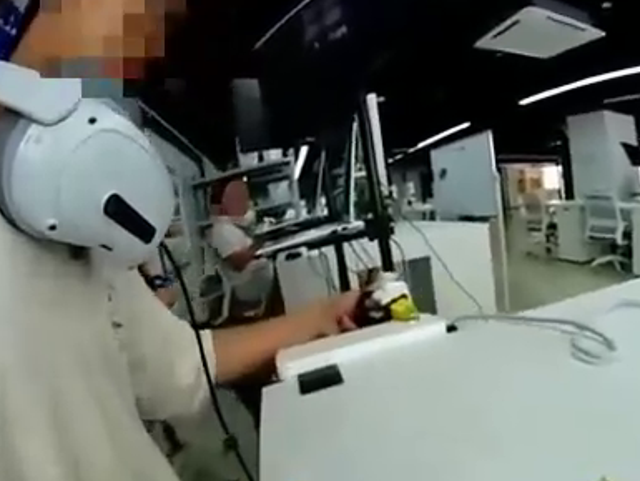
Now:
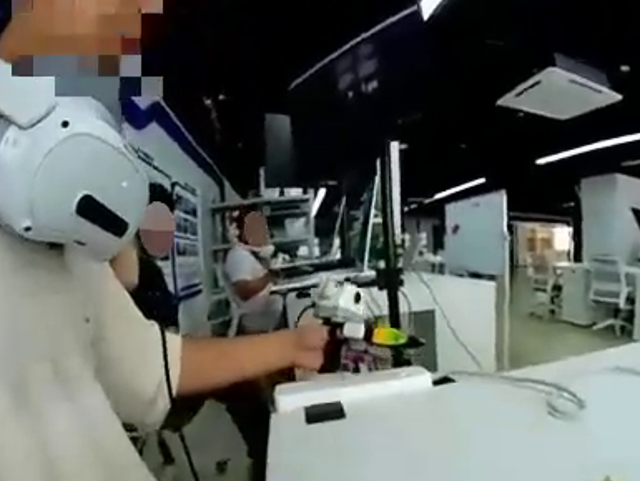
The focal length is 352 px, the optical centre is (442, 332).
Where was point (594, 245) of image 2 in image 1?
[585, 182]
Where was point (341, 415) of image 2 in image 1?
[339, 379]
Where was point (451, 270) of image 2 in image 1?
[442, 216]
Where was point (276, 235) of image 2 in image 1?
[260, 202]
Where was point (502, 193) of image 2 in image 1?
[488, 134]
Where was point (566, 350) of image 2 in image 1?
[569, 287]
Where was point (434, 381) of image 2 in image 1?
[438, 330]
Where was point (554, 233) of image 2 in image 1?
[543, 173]
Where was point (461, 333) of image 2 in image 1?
[459, 277]
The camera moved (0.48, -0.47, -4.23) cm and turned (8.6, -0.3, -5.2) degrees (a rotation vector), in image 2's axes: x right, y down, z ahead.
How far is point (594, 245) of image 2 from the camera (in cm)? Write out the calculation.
Match in image 1: (585, 182)
Lens distortion: too large to triangulate
Depth ~ 517.3 cm
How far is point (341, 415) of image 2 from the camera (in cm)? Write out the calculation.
Match in image 1: (339, 379)
Lens distortion: small
With the camera's turn undone = (339, 379) rotated by (-8.6, 0.3, 5.2) degrees = (332, 424)
Parallax in x = 332 - 341 = -9 px, too small to triangulate
Depth ~ 39.7 cm
